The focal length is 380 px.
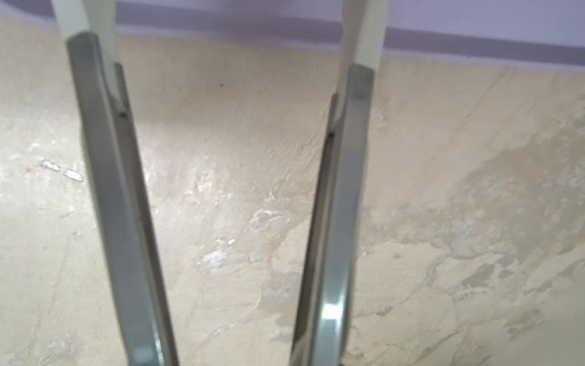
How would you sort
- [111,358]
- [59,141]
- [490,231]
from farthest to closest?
[490,231], [111,358], [59,141]

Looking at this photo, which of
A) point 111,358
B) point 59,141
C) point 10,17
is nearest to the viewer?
point 10,17

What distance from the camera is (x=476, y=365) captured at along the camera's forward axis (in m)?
0.30

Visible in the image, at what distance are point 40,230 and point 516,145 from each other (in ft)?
0.80

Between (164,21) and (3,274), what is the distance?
0.13 metres

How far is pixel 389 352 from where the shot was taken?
0.27 metres

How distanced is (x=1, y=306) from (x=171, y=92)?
12.5 cm

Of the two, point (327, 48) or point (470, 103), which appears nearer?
point (327, 48)

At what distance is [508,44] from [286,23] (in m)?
0.11

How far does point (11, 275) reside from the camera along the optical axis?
0.525 ft

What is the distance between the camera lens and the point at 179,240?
182 mm

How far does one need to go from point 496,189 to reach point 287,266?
0.12 m

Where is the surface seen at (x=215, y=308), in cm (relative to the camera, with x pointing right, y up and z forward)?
(-4.3, -6.3, 20.5)

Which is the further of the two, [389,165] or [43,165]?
[389,165]

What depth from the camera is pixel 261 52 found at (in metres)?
0.16

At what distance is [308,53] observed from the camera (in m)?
0.17

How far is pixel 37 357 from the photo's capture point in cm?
18.1

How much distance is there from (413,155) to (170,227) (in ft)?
0.41

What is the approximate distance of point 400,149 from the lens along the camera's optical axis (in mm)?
203

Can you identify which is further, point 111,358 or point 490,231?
point 490,231

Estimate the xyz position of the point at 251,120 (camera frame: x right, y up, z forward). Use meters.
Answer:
(-0.019, 0.026, 0.171)

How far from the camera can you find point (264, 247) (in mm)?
200

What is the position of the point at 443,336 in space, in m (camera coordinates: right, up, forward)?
(0.097, -0.094, 0.275)
